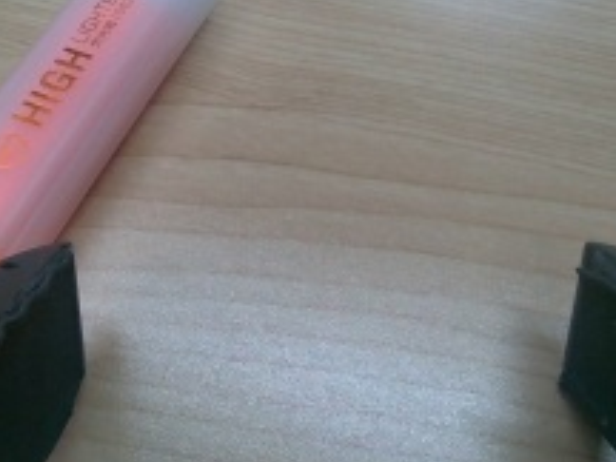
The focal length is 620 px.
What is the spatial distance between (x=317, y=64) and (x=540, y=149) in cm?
5.0

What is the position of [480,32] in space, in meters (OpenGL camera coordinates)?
(0.039, 0.045, -0.144)

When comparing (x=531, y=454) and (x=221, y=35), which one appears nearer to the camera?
(x=531, y=454)

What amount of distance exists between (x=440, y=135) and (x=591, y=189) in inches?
1.22

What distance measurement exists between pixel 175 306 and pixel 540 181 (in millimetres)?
75

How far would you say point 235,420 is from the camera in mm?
99

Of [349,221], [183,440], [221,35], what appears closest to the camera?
[183,440]

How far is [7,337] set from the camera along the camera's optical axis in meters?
0.07

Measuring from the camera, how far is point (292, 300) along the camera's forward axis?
10.9 cm

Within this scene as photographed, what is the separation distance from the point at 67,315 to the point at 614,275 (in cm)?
7.2

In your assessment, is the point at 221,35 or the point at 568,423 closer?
the point at 568,423

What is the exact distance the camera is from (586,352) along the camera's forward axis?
0.09 meters

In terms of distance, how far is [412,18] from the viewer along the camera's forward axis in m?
0.14

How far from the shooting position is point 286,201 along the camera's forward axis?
11.9 cm

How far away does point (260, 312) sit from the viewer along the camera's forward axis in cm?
10.8

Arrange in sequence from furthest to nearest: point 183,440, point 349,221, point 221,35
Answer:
point 221,35 > point 349,221 > point 183,440

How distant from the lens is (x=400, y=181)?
0.12 meters

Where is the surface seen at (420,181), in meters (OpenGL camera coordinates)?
(0.022, 0.010, -0.123)

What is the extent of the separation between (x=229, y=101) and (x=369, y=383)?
2.56 inches

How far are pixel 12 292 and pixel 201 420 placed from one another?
39 mm

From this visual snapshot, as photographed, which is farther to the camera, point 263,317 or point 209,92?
point 209,92

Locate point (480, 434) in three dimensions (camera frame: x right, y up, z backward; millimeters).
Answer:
(27, -33, -100)

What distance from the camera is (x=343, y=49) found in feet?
0.46
